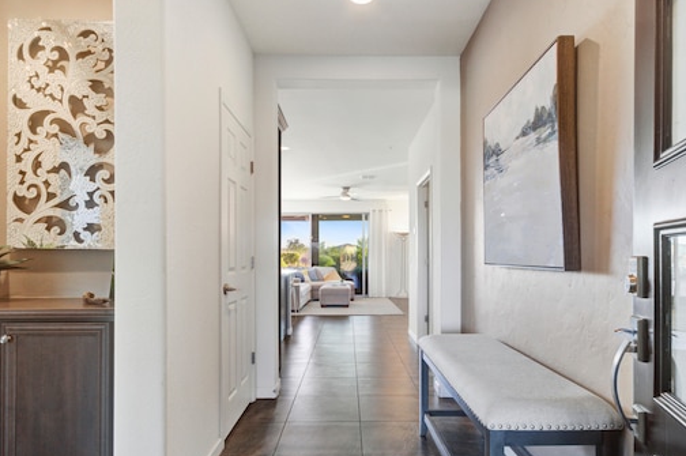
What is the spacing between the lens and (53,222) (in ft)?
6.80

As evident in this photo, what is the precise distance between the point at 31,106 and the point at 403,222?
9.60 meters

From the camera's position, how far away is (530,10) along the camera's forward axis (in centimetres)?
206

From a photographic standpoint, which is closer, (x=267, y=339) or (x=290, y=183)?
(x=267, y=339)

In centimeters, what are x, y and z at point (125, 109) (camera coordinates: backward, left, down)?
(-166, 87, -47)

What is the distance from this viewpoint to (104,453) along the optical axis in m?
1.70

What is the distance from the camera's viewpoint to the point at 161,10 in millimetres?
1696

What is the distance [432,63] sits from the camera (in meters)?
3.33

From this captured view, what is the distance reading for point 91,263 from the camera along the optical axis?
212 centimetres

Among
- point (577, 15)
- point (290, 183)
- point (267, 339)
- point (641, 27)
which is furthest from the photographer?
point (290, 183)

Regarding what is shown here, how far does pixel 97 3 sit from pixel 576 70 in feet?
7.72

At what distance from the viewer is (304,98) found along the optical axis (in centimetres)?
412

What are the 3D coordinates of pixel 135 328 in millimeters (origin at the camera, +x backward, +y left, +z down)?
(-1606, 835, 409)

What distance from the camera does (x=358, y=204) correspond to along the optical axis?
1115cm

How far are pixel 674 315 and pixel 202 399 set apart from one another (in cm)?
200

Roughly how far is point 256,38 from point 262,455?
9.36 ft

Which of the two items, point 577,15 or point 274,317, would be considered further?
point 274,317

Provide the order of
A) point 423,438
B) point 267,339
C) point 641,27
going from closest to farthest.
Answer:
1. point 641,27
2. point 423,438
3. point 267,339

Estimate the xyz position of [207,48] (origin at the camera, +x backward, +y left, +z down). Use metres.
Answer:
(-2.24, 0.73, -0.96)

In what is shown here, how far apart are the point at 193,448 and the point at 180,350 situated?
54 centimetres

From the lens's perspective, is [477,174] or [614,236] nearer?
[614,236]

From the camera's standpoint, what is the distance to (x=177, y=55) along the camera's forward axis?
184cm

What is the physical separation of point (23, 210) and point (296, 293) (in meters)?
6.03
